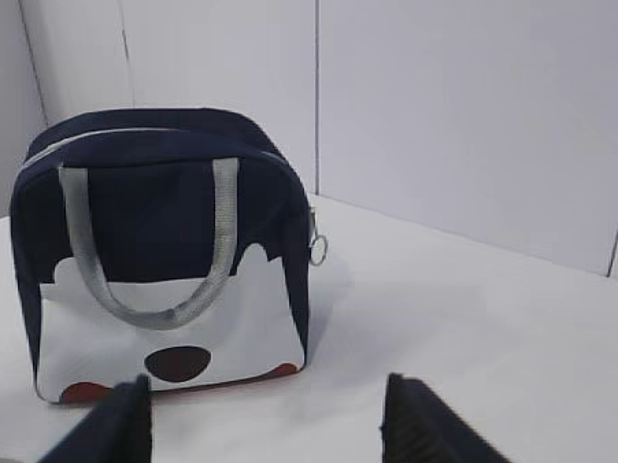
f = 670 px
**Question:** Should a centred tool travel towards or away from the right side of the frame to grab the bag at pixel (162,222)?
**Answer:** Away from

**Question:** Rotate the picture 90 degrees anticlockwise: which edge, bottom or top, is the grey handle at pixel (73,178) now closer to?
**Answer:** Bottom

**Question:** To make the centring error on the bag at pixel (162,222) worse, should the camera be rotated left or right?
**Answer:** Right

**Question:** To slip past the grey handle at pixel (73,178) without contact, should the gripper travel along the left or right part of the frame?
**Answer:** Right

